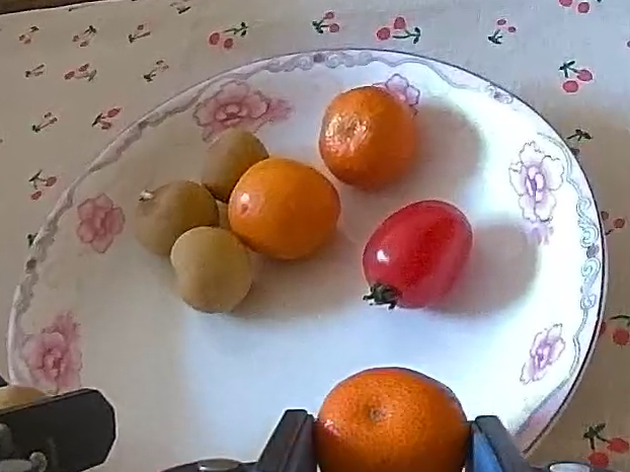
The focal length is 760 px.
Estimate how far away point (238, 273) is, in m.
0.234
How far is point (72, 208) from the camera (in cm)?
25.1
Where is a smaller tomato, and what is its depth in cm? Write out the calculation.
Pixel: (416, 253)
Opposite edges: (364, 254), (469, 254)
Apparent span = 469 - 364 = 105 px
True span ≈ 3.1 cm
Depth = focal length * true span / apparent span = 760 * 3.1 / 105 = 22.4 cm
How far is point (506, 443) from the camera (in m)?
0.125
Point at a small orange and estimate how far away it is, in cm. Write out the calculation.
Pixel: (371, 131)
Opposite edges: (368, 86), (368, 189)
Apparent span = 189 - 86 = 103 px
True span ≈ 3.5 cm
Depth = focal length * true span / apparent span = 760 * 3.5 / 103 = 25.8 cm
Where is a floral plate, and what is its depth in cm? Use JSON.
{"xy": [197, 386], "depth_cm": 23.2}
